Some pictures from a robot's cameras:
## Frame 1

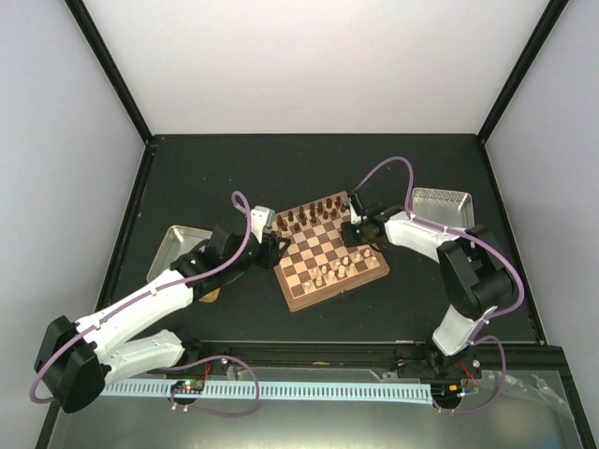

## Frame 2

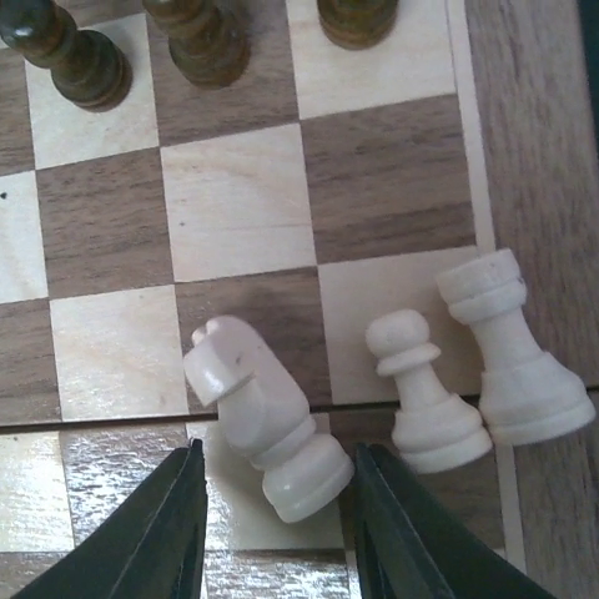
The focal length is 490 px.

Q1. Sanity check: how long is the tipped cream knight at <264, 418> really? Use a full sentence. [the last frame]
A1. A ruler laid along the tipped cream knight at <264, 418> would read about 4.0 cm.

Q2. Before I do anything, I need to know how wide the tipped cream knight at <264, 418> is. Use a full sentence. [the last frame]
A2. A gripper closing on the tipped cream knight at <264, 418> needs an opening of about 1.7 cm.

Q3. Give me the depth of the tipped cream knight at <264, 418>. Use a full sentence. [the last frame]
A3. The tipped cream knight at <264, 418> sits 8.6 cm from the camera.

